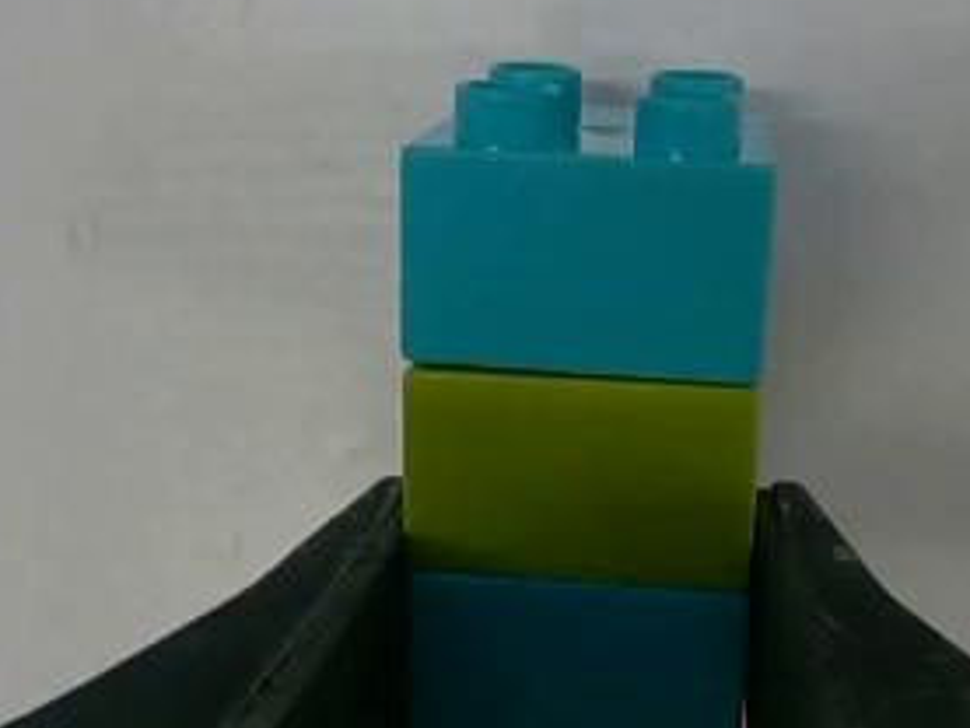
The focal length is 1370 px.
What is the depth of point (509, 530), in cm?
12.1
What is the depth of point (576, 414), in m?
0.12
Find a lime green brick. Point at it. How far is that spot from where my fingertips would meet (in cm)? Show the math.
Where the fingertips would meet: at (572, 513), depth ≈ 14.9 cm
Lime green brick: at (572, 477), depth ≈ 11.9 cm
Ahead = object depth - fingertip depth = 11.9 - 14.9 = -3.0 cm
Right of the fingertips ≈ 0.1 cm
Down from the fingertips ≈ -0.6 cm
Distance = √(ahead² + right² + down²) = √((-3.0)² + 0.1² + (-0.6)²) = 3.1 cm
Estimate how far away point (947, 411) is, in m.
0.16
